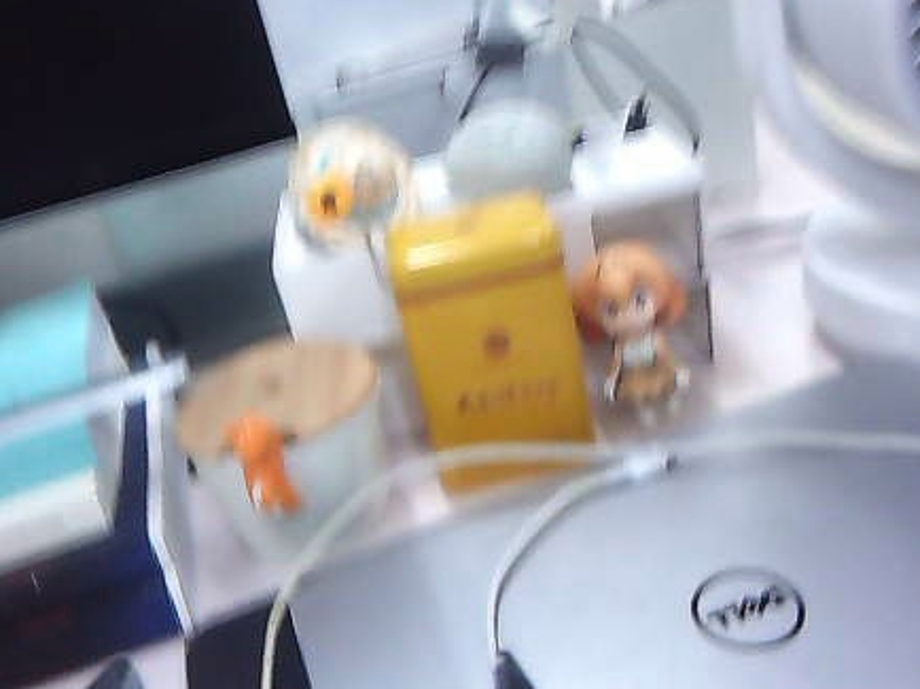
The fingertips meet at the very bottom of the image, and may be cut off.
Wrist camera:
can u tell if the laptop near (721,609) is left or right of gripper Going by the photo, right.
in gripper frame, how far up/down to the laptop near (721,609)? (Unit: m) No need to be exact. It's 0.21 m down in the gripper's frame.
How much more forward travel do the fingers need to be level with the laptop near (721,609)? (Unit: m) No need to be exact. 0.19 m ahead.
